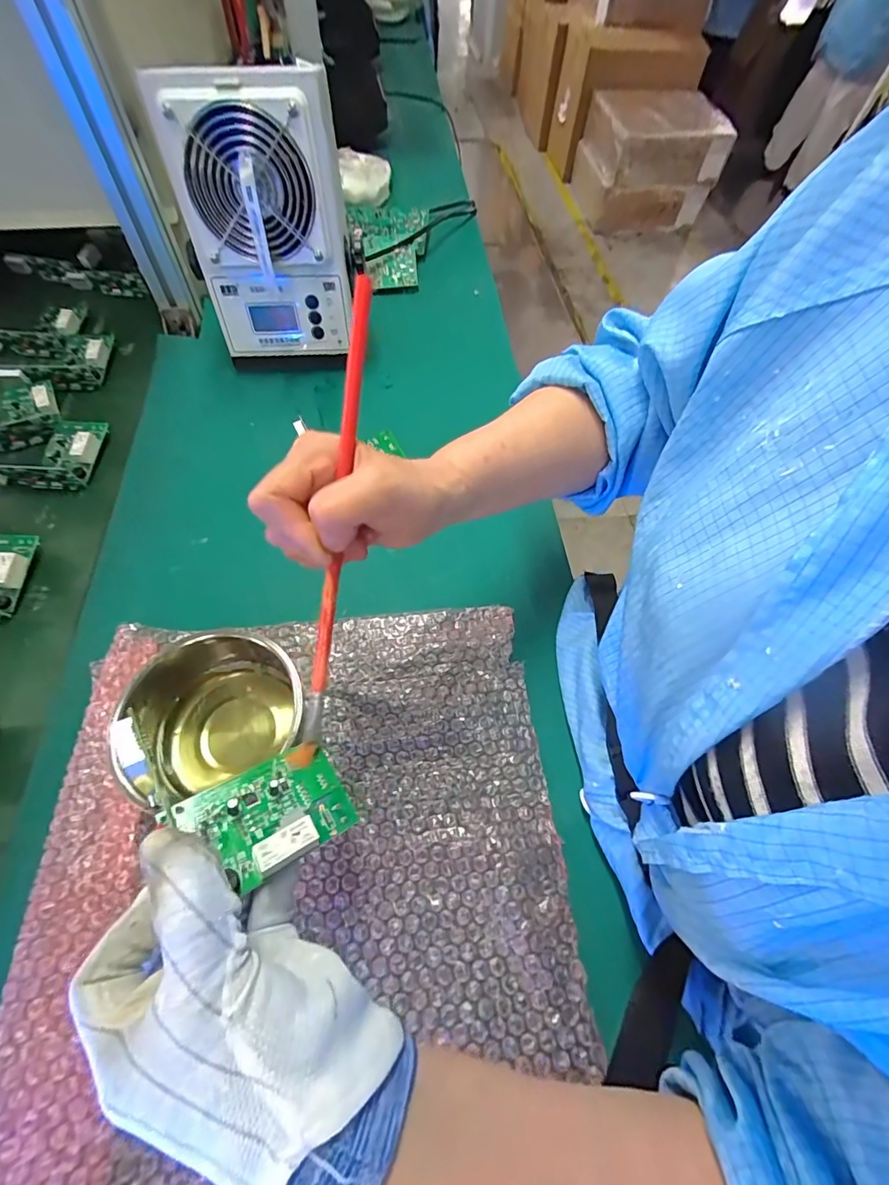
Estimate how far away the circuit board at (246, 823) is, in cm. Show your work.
Endpoints: (159, 817), (358, 821)
Actual size ≈ 10.3 cm
Size in the image = √((358 − 159)² + (821 − 817)²) = 199 px
Focal length ≈ 470 px
Distance from the camera = focal length × actual size / size in the image = 470 × 10.3 / 199 = 24.3 cm
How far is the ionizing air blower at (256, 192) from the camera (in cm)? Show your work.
Endpoints: (229, 66), (272, 357)
Actual size ≈ 31.2 cm
Size in the image = √((272 − 229)² + (357 − 66)²) = 294 px
Distance from the camera = focal length × actual size / size in the image = 470 × 31.2 / 294 = 49.9 cm
